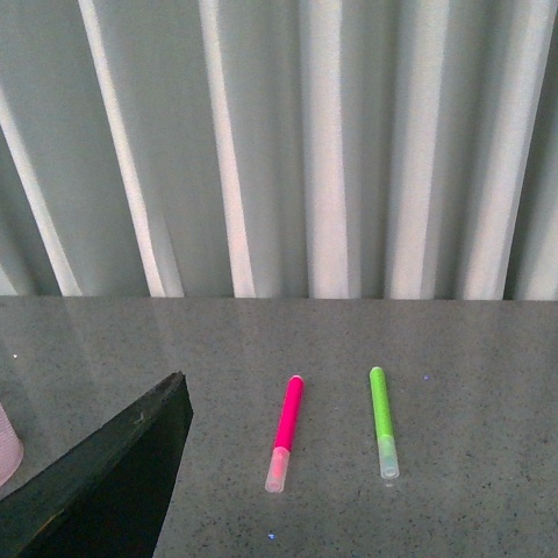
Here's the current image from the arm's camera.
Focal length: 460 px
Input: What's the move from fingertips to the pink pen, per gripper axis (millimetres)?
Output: 54mm to the left, 266mm down and 228mm forward in the gripper frame.
